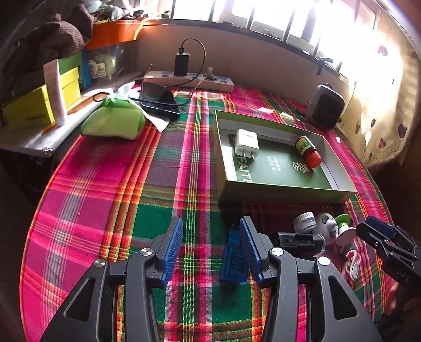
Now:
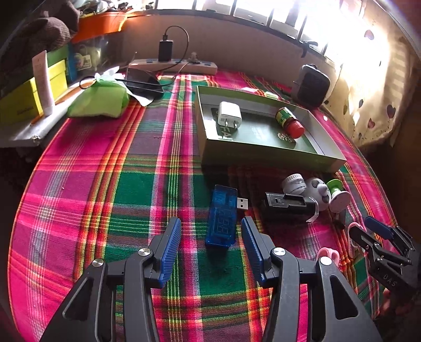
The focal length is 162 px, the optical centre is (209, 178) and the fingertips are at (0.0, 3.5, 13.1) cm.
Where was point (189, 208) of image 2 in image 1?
[205, 244]
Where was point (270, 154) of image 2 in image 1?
[285, 192]
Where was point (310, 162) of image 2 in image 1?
[322, 196]
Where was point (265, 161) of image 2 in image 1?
[280, 198]
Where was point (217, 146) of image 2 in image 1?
[235, 184]
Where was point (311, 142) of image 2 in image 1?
[324, 171]
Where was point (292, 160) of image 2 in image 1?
[305, 195]
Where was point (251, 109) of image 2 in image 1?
[268, 136]
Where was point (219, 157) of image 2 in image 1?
[236, 193]
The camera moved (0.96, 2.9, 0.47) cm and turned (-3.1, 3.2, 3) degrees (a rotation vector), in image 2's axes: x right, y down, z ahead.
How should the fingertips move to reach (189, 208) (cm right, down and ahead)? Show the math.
Same point in image 1: (205, 244)
Lens distortion: too large to triangulate
Depth by eye ≈ 14.2 cm
Right of the camera = (x − centre x) × depth / focal length = (189 − 209) × 14.2 / 162 = -1.8 cm
Down from the camera = (y − centre y) × depth / focal length = (208 − 178) × 14.2 / 162 = 2.6 cm
Offset = (right, down, depth) − fingertips = (-1.8, 2.6, 14.2) − (0.0, 3.5, 13.1) = (-1.8, -0.9, 1.1) cm
Would the fingertips close on that exact spot? maybe
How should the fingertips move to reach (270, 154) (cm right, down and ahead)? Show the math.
Same point in image 1: (285, 192)
Lens distortion: too large to triangulate
Depth by eye ≈ 16.9 cm
Right of the camera ≈ 6.7 cm
Down from the camera ≈ -2.7 cm
Offset = (right, down, depth) − fingertips = (6.7, -2.7, 16.9) − (0.0, 3.5, 13.1) = (6.7, -6.2, 3.8) cm
Would the fingertips close on that exact spot? no
